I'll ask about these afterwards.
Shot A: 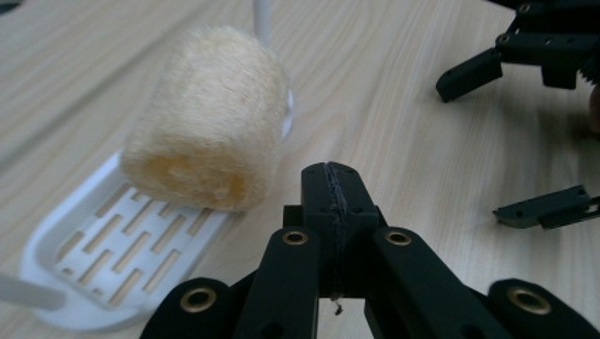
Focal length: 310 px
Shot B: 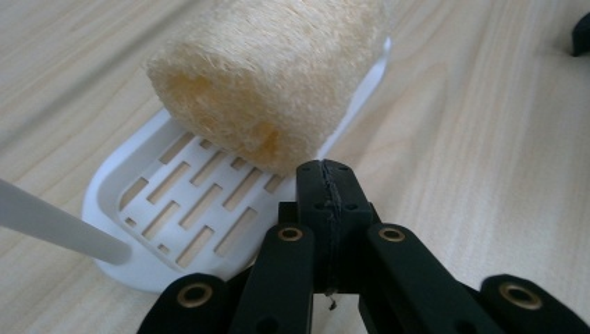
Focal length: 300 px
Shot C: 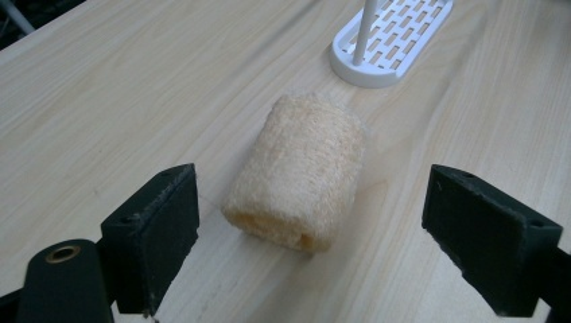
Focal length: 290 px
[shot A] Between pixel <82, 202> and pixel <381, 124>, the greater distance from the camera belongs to pixel <381, 124>.
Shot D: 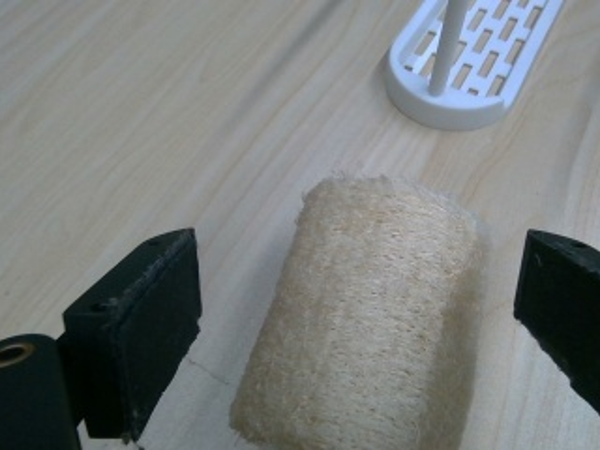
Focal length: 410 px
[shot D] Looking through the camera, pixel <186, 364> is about 15.7 centimeters away.
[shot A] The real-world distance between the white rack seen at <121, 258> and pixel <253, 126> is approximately 9.1 centimeters.
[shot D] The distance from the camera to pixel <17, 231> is 19.3 centimeters.
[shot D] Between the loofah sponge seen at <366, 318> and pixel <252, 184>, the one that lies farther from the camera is pixel <252, 184>.
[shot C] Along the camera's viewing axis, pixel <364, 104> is 23.4 centimeters out.
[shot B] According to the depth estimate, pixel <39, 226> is 6.4 centimeters from the camera.
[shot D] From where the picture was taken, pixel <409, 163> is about 18.9 centimeters away.
